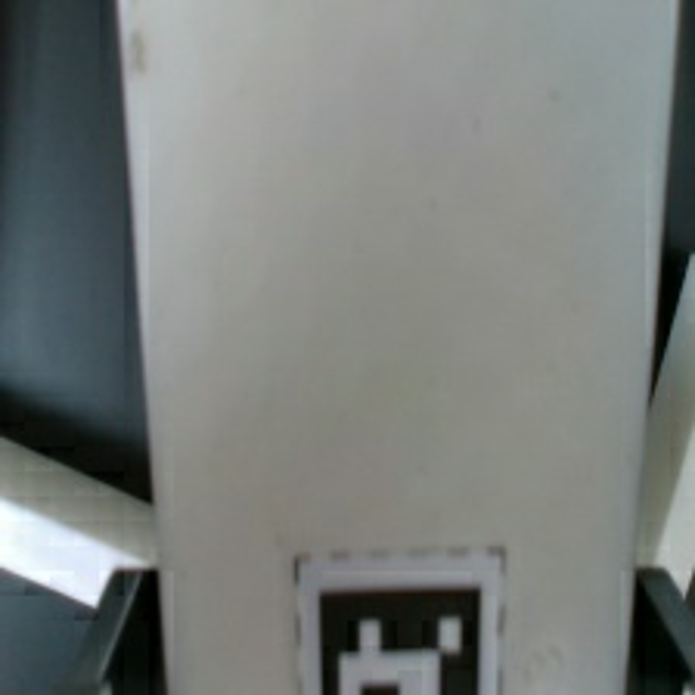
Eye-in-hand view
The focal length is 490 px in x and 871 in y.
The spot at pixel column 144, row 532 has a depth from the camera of 0.245m.
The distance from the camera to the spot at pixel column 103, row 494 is 0.252m.
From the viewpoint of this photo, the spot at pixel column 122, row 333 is 0.247m away.
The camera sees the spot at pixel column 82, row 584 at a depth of 0.232m.
